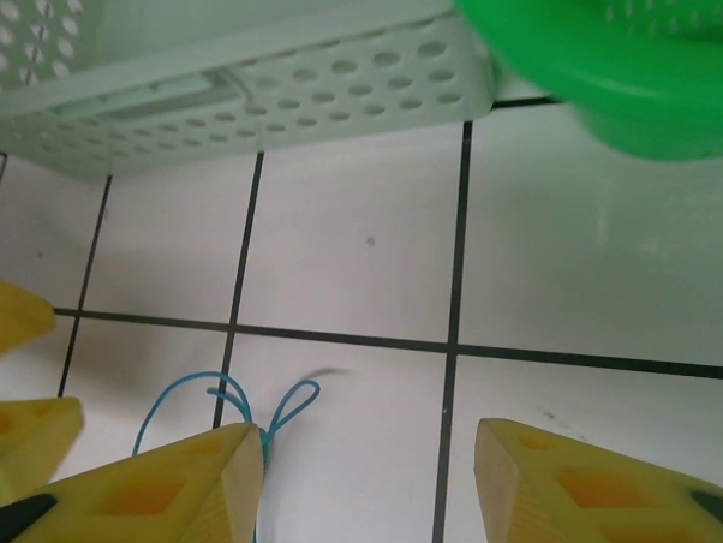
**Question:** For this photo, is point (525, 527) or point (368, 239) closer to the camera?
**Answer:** Point (525, 527)

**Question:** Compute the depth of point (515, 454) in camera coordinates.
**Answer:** Roughly 0.074m

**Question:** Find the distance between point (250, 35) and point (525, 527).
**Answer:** Roughly 0.138m

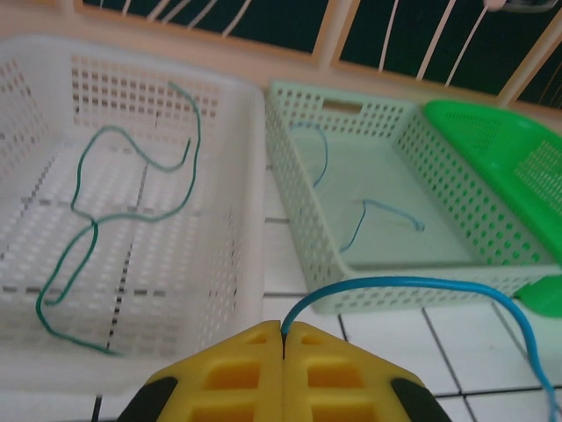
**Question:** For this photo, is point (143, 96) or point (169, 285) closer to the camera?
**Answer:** Point (169, 285)

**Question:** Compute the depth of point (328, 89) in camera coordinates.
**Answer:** Roughly 0.510m

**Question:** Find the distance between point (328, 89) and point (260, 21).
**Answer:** Roughly 0.132m

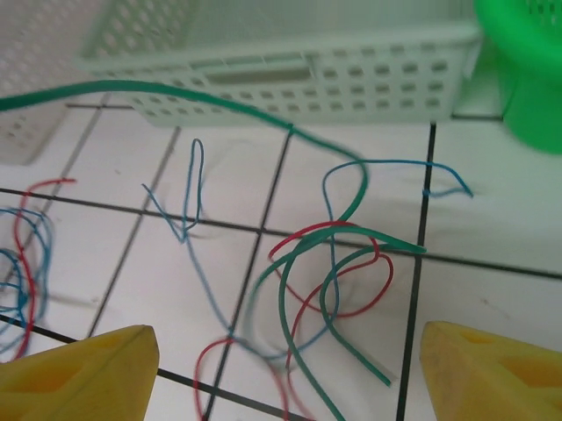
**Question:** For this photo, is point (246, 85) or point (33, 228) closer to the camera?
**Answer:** Point (246, 85)

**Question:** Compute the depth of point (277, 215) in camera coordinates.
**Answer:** Roughly 0.234m

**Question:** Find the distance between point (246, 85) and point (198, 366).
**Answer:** Roughly 0.176m

